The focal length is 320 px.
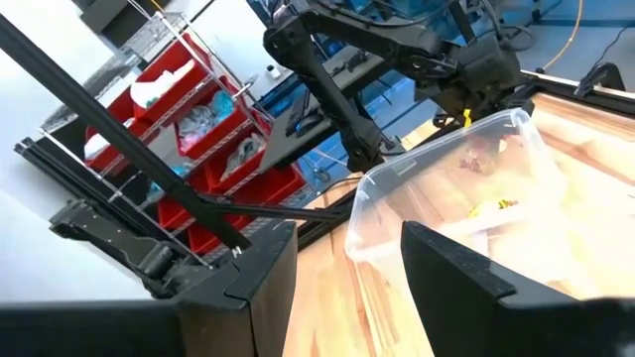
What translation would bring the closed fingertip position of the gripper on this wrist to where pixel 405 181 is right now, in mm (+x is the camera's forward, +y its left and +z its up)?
(419, -124, 14)

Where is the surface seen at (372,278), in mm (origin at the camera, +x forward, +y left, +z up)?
(561, -86, -173)

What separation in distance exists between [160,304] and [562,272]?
471 millimetres

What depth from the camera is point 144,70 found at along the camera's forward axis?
240.3cm

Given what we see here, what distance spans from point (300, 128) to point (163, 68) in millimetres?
1678

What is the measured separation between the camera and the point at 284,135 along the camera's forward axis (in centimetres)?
141.7

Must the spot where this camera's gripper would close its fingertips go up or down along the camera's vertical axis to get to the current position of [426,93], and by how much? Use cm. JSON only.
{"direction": "up", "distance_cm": 15.7}

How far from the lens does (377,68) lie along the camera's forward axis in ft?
3.54

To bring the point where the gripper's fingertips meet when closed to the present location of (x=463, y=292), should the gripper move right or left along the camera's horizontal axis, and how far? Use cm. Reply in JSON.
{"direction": "right", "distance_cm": 1.9}

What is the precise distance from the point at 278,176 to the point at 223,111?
0.62 m

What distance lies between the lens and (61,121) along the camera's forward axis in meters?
2.44

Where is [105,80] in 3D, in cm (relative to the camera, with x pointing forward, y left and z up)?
(239.5, 164.3, 74.1)

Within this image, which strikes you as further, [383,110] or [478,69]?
[383,110]

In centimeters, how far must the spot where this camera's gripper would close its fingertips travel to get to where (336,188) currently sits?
77.3

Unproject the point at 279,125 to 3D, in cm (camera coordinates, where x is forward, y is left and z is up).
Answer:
(159.1, 21.9, 26.6)

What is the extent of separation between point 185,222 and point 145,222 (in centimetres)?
35.5

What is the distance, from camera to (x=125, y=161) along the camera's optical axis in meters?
2.33

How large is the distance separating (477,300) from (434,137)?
0.73 m

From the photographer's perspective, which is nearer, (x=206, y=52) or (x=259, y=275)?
(x=259, y=275)

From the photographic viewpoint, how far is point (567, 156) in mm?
499

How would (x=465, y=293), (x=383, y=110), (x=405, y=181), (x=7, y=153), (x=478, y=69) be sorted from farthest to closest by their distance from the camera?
(x=383, y=110) > (x=7, y=153) > (x=405, y=181) > (x=478, y=69) > (x=465, y=293)

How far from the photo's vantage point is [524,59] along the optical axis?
2498mm

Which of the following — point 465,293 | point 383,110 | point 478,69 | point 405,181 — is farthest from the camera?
point 383,110

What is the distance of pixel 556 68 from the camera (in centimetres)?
215.5

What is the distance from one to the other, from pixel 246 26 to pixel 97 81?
4.175 feet

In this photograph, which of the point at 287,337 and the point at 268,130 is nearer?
the point at 287,337

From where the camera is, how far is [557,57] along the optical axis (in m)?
2.25
